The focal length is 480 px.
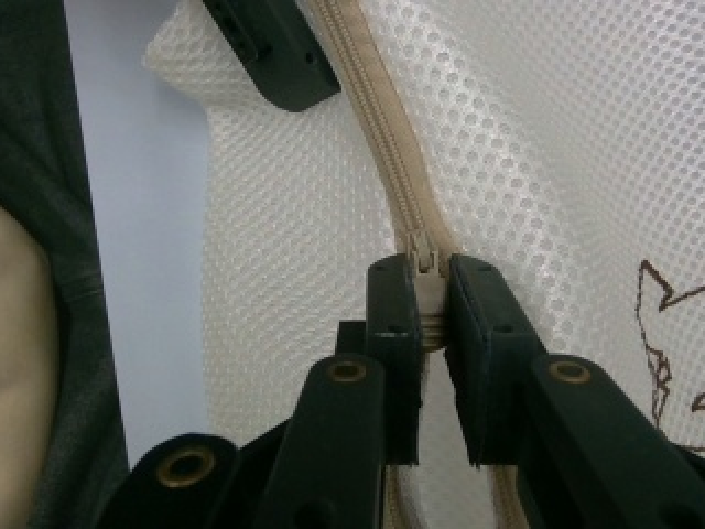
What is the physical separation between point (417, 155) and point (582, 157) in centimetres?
8.7

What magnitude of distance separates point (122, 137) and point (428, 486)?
146 millimetres

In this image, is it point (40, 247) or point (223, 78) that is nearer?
point (223, 78)

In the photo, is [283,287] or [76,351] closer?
[283,287]

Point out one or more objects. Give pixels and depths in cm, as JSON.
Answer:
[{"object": "tan zipper", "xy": [373, 122], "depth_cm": 10.1}]

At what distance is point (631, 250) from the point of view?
6.04 inches

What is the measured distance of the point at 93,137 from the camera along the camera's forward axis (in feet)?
0.55

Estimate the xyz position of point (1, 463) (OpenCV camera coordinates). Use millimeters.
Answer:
(-146, 83, 210)

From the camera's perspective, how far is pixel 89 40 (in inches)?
6.90

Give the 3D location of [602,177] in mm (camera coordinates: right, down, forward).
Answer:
(85, -29, 156)

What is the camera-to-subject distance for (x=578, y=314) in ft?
0.32

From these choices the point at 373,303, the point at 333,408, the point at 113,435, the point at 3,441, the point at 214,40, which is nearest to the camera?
the point at 333,408

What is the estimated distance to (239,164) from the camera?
0.518 feet

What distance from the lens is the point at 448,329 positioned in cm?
9.4

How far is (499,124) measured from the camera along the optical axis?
3.83 inches

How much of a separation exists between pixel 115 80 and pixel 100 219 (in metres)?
0.05

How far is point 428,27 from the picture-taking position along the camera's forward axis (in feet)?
0.33

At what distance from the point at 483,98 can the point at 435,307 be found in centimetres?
4.5
